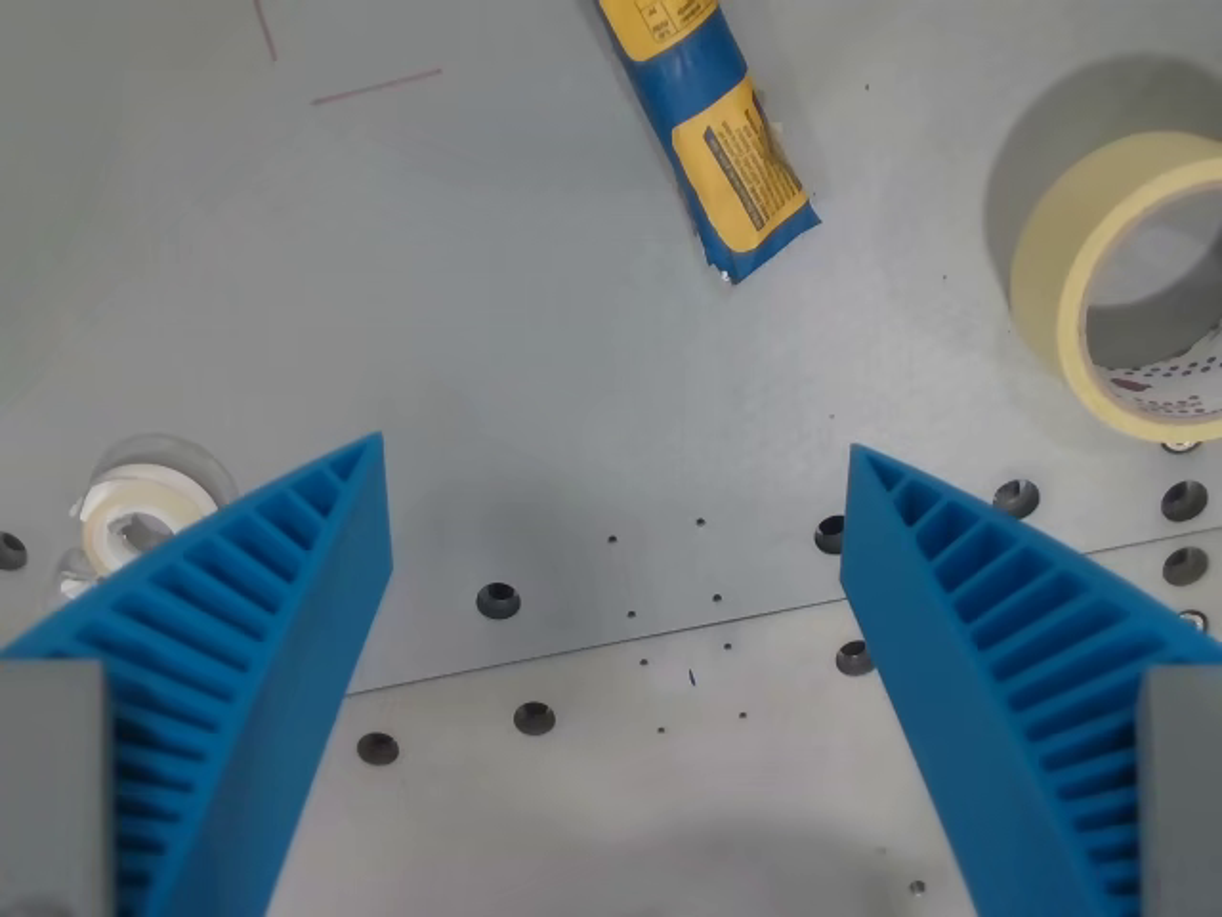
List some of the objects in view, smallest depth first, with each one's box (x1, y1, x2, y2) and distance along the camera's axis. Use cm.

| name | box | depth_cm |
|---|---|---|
| blue and yellow packet | [598, 0, 819, 283] | 35.8 |
| beige masking tape roll | [1010, 132, 1222, 441] | 37.7 |
| clear tape roll | [78, 464, 218, 577] | 44.5 |

